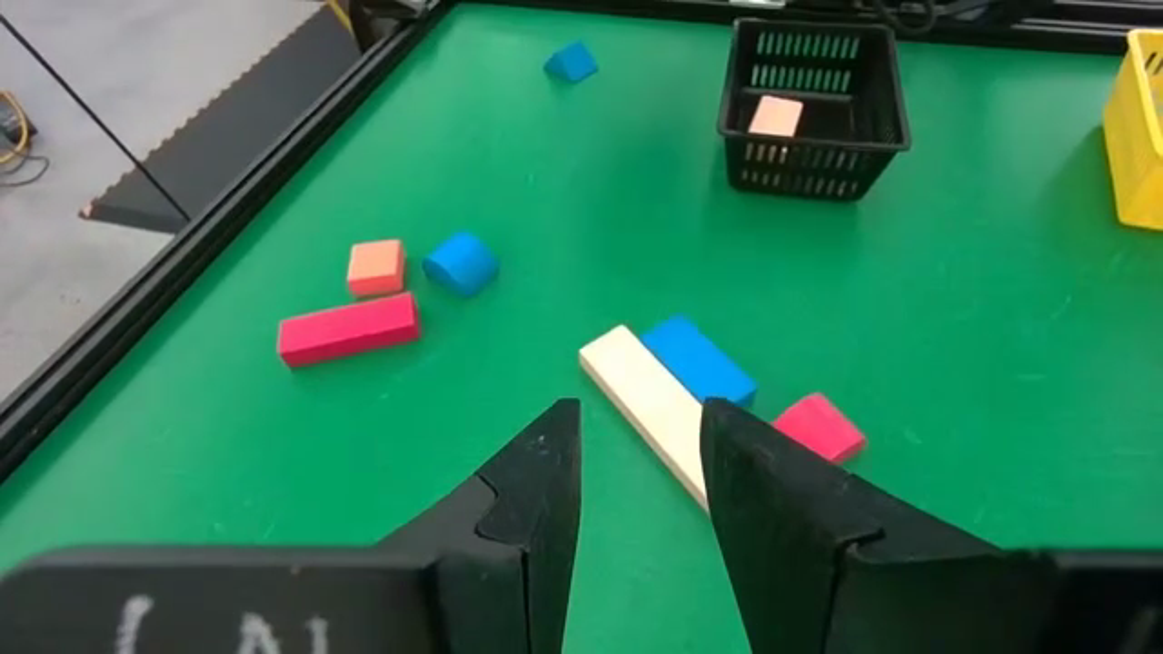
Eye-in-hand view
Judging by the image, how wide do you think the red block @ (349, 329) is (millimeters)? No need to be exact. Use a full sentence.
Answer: In reality, the red block @ (349, 329) is 26 mm wide.
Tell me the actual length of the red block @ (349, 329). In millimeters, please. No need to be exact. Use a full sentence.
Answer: The length of the red block @ (349, 329) is about 78 mm.
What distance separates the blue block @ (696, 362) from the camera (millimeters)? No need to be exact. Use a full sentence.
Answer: Relative to the camera, the blue block @ (696, 362) sits at a depth of 301 mm.
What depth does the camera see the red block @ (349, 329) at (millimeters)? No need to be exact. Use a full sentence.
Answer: Measured from the camera, the red block @ (349, 329) is 328 mm away.
